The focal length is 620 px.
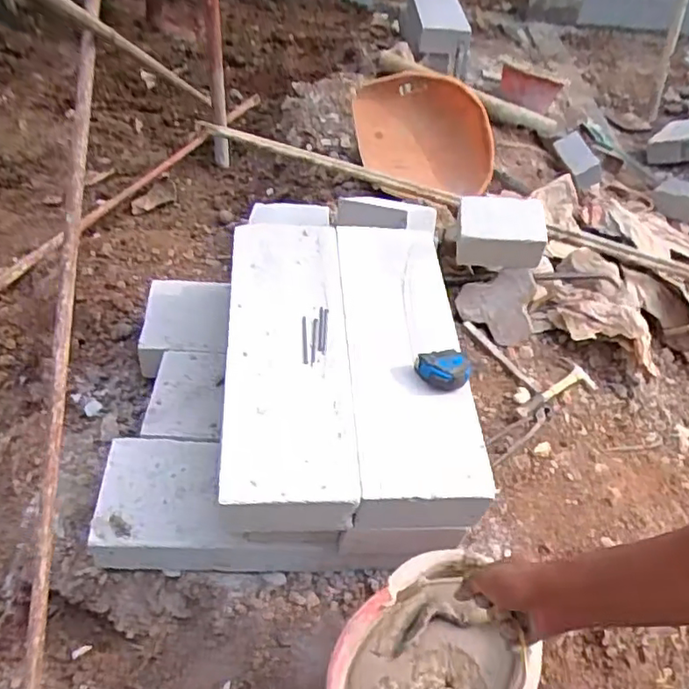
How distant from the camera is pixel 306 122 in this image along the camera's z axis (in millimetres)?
1774

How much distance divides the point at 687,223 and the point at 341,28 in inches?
59.25

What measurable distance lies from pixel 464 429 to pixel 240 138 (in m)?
0.96

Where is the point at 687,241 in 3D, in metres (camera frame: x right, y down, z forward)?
(1.267, -0.380, 2.296)

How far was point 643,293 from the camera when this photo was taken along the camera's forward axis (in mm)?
1828

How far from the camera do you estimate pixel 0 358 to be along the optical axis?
4.593 feet

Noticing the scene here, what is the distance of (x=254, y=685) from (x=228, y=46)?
2.10 m

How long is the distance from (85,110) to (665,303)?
5.415 feet

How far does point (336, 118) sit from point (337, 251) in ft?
2.58

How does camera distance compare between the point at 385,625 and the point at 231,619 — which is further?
the point at 231,619

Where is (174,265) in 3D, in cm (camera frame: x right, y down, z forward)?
(-40.2, -18.8, 147.4)

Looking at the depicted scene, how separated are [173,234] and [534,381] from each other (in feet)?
3.20

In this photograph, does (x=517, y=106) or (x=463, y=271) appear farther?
(x=517, y=106)

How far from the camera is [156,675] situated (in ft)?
3.50

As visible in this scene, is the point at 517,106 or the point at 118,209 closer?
the point at 118,209

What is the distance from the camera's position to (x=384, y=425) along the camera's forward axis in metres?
0.94

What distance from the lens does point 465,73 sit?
7.975ft

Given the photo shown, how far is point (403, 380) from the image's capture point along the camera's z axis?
1.00 metres

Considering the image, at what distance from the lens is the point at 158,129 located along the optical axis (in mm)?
1882

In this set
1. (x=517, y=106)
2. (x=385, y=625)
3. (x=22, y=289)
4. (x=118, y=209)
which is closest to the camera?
(x=385, y=625)

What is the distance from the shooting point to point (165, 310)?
48.58 inches

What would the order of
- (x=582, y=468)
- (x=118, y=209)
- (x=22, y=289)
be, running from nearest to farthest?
(x=582, y=468) → (x=22, y=289) → (x=118, y=209)

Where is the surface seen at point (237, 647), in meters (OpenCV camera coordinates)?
(-0.173, 0.492, 1.010)
